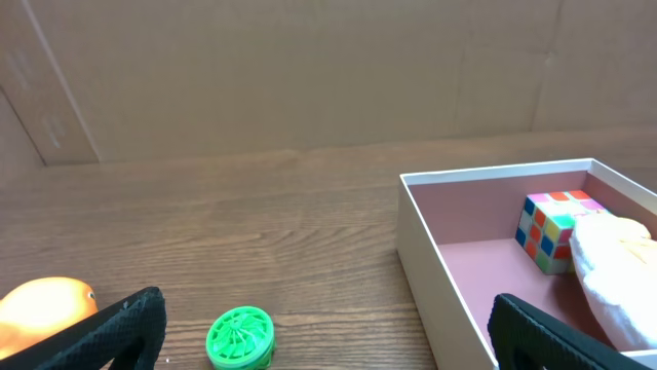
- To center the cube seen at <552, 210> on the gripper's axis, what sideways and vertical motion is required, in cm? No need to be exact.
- To line the gripper up with the cube seen at <552, 210> in its own frame, it should move 21 centimetres right and 8 centimetres down.
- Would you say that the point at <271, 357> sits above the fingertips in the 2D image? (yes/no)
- No.
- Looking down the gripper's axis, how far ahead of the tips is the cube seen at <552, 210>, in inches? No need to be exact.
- Still 8 inches.
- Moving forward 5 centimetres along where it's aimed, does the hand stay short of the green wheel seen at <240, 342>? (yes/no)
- Yes.
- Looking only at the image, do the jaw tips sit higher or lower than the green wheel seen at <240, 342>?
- In the image, the jaw tips appear higher than the green wheel seen at <240, 342>.
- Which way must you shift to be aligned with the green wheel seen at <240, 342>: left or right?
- Confirmed: left.
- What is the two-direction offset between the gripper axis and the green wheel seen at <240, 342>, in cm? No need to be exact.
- It's 7 centimetres left and 14 centimetres down in the gripper's frame.
